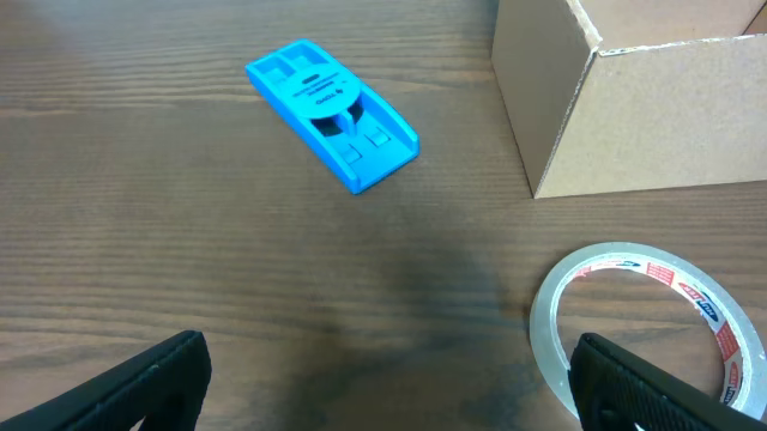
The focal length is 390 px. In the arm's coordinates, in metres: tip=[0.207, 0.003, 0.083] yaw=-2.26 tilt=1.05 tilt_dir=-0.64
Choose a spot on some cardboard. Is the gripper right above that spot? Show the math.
Cardboard: at (638, 105)
Where the gripper would land: (398, 408)
Error right in the picture ≈ 0.109 m
Error up in the picture ≈ 0.110 m
Picture right, in the arm's axes = (cos(yaw), sin(yaw)) = (cos(-2.26), sin(-2.26)) = (-0.636, -0.772)
Picture up, in the arm's axes = (-sin(yaw), cos(yaw)) = (0.772, -0.636)
Move = error right × picture right + error up × picture up = 0.109 × (-0.636, -0.772) + 0.110 × (0.772, -0.636) = (0.016, -0.154) m
New position = tip + move = (0.207, 0.003) + (0.016, -0.154) = (0.223, -0.151) m
Length of the move = √(0.016² + (-0.154)²) = 0.155 m
Lined up (within 0.02 m)? 0.155 ≥ 0.02, so no
